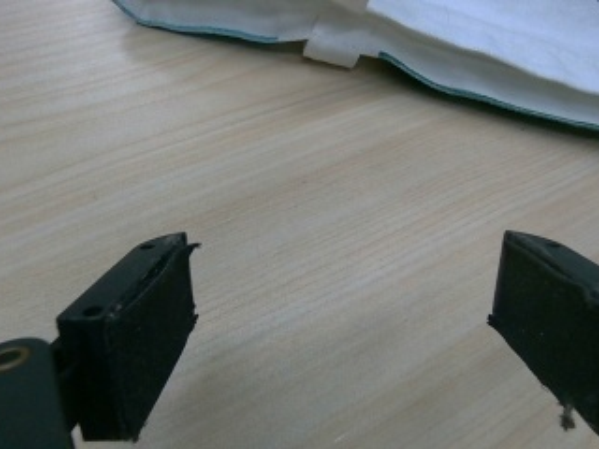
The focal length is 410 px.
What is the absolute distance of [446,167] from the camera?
0.200m

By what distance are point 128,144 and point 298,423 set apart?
142mm

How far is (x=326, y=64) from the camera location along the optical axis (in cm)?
23.4

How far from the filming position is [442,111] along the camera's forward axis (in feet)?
0.726

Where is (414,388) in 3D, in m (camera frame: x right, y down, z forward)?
(0.042, 0.059, 0.145)

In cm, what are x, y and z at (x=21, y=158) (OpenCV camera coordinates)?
(-12.3, -2.9, 18.3)

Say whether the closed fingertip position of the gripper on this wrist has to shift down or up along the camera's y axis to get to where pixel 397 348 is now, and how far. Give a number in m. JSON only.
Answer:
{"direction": "down", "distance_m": 0.040}

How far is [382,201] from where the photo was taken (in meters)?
0.186

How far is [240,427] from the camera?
5.33 inches

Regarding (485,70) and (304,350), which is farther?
(485,70)

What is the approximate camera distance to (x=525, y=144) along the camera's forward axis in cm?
21.2

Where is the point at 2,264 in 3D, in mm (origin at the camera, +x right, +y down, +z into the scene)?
(-113, 15, 157)

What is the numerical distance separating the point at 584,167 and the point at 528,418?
135 millimetres

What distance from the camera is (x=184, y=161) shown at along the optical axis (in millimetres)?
189

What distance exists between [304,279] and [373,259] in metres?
0.031

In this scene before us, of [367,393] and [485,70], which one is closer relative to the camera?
[367,393]

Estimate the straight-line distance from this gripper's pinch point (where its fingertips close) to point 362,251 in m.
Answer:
0.061

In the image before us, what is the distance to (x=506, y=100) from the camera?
21.7cm

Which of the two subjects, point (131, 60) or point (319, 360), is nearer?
point (319, 360)

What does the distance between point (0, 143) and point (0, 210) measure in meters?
0.037

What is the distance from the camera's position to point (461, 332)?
157 millimetres

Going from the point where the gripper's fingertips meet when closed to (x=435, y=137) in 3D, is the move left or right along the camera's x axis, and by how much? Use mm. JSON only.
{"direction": "right", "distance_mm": 58}

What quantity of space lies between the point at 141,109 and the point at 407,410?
7.08 inches

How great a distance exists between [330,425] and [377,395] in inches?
0.77

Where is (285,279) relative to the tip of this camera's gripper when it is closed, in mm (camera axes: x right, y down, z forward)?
(-19, 15, 51)
